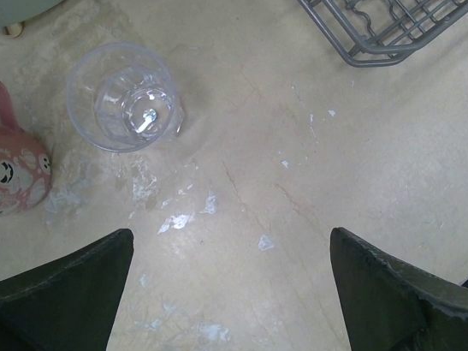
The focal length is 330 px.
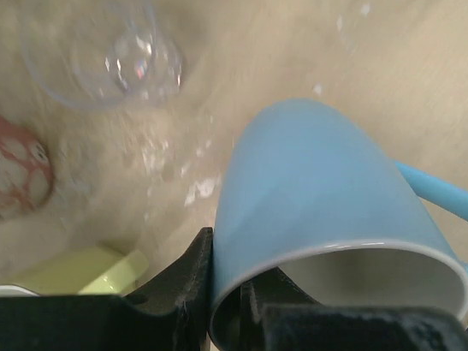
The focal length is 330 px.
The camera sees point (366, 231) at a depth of 8.2 centimetres.
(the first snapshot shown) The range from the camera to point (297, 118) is 34.3 centimetres.
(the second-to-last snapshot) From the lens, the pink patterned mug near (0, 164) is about 27.5 centimetres away.
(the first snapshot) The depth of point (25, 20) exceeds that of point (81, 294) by 24.6 centimetres.
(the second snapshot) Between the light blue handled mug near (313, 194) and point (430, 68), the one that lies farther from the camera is point (430, 68).
